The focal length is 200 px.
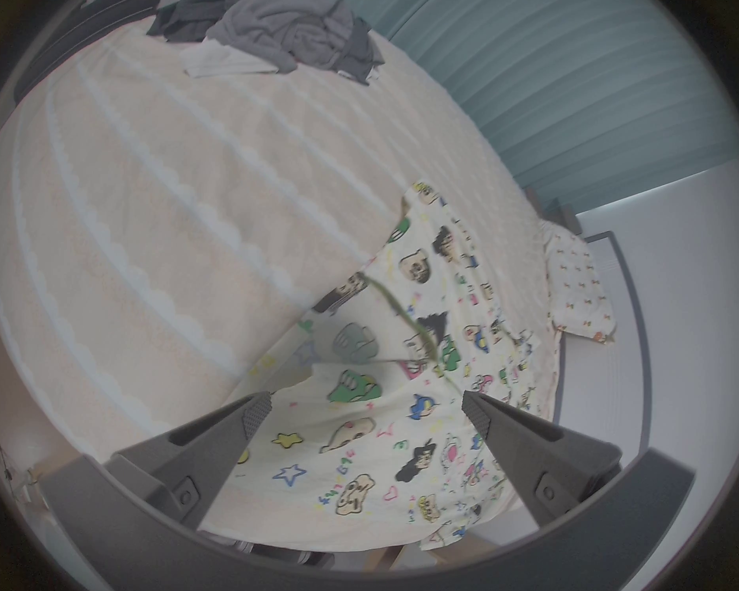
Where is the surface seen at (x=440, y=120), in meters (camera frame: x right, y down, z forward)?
(0.213, -0.519, 0.472)

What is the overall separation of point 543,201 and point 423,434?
71.94 inches

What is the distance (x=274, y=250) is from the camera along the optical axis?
165mm

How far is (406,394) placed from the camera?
205 mm

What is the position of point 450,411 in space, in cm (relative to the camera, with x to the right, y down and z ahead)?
(10.8, 15.5, 23.9)

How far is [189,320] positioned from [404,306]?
0.191 m

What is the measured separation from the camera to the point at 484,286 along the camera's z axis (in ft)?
1.043

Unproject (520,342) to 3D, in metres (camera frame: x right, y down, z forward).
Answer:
(0.319, 0.101, 0.368)

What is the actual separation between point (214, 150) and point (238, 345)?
18.9cm

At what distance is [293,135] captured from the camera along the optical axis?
196 millimetres

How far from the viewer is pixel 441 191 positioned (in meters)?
0.342

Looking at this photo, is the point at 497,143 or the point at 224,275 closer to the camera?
the point at 224,275

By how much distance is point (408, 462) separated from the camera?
0.193 metres

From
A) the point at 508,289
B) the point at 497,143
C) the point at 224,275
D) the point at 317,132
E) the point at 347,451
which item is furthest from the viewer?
the point at 497,143

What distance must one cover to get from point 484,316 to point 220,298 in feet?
1.159

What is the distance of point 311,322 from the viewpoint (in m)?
0.170

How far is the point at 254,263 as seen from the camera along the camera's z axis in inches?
6.05

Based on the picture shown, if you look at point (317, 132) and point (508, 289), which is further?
point (508, 289)

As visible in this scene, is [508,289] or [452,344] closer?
[452,344]

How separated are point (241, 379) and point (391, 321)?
0.149m

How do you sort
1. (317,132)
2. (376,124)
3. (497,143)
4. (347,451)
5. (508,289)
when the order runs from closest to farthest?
(347,451)
(317,132)
(376,124)
(508,289)
(497,143)

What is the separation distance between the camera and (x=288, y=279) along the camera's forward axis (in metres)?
0.168

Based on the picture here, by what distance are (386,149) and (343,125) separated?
77 millimetres
